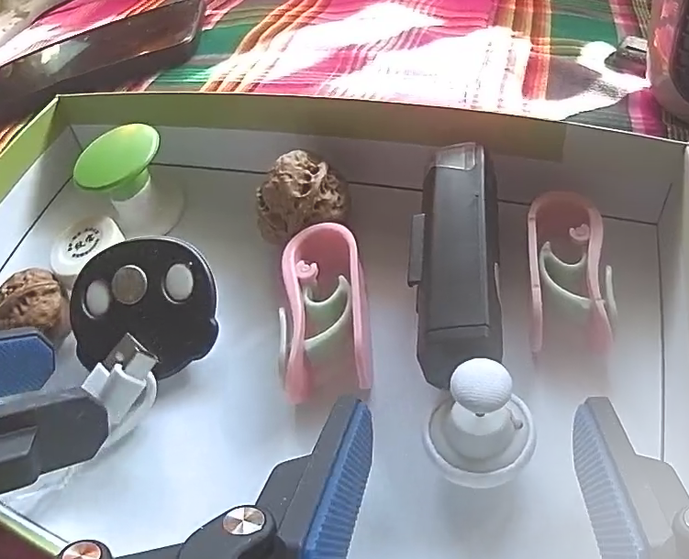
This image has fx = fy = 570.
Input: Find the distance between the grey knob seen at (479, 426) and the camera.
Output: The range from the camera to the grey knob seen at (479, 426) is 0.114 m.
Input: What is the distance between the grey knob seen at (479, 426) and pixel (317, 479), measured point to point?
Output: The straight-line distance between the grey knob seen at (479, 426) and pixel (317, 479) is 0.041 m.
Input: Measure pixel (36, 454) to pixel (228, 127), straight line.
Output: Taking depth into account, pixel (36, 454) and pixel (228, 127) are 0.126 m apart.
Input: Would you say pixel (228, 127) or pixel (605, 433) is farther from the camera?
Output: As for pixel (228, 127) and pixel (605, 433), the farther away is pixel (228, 127).
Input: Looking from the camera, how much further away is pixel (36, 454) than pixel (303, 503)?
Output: The front-to-back separation from pixel (303, 503) back to pixel (36, 454) is 0.024 m.
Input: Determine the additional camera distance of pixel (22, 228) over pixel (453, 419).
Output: From the viewpoint, pixel (22, 228) is farther than pixel (453, 419) by approximately 0.088 m.
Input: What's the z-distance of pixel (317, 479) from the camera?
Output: Pixel (317, 479) appears at a camera distance of 0.090 m.
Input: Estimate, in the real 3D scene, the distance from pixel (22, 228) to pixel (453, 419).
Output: From pixel (22, 228) to pixel (453, 419) it is 0.187 m.
